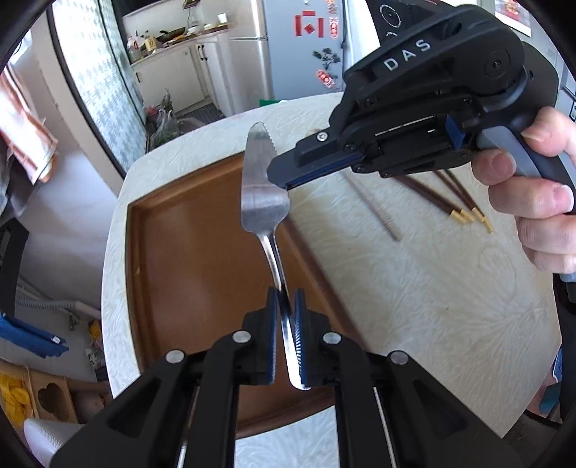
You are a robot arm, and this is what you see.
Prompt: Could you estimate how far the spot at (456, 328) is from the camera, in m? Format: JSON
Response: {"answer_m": 0.154}

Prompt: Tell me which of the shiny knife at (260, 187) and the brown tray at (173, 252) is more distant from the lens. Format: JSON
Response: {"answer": "brown tray"}

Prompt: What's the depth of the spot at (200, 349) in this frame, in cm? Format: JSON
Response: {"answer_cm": 16.1}

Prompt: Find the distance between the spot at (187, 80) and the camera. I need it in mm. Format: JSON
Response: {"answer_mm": 1480}

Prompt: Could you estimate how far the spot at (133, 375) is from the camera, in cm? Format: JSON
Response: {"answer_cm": 15.2}

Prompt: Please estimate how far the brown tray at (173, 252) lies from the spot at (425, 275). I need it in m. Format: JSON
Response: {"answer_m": 0.262}

